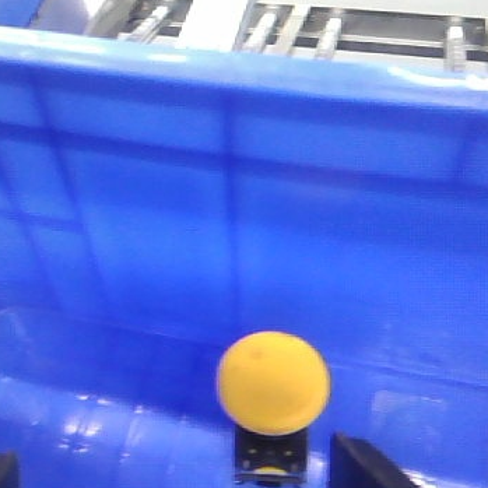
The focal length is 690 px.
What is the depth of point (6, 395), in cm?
33.3
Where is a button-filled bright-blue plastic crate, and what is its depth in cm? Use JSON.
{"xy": [0, 239], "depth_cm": 30.8}
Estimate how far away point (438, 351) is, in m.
0.29
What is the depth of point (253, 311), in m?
0.30
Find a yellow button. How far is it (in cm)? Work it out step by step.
Location: (273, 383)
Edge pixels: (217, 383), (329, 383)
Apparent size = 329 - 217 = 112 px
True size ≈ 3.8 cm
Depth = focal length * true size / apparent size = 690 * 3.8 / 112 = 23.4 cm
